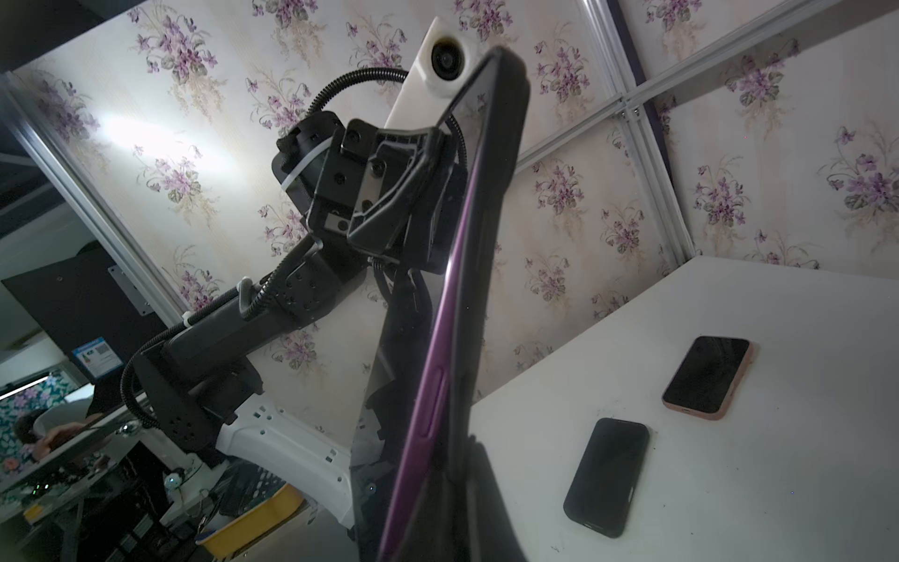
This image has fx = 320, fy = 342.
**If image x increased to the left instead, would the x of the cased phone seen at [457, 292] minus the x of the bare black phone seen at [607, 476] be negative or positive?**
positive

**Suppose the picture is reflected across a vertical line. Would the cased phone seen at [457, 292] then sit to the right or left of the bare black phone seen at [607, 476]?**
right

**Would the cased phone seen at [457, 292] lead if the bare black phone seen at [607, 476] and the cased phone seen at [457, 292] got reeled in toward the camera together?**
yes

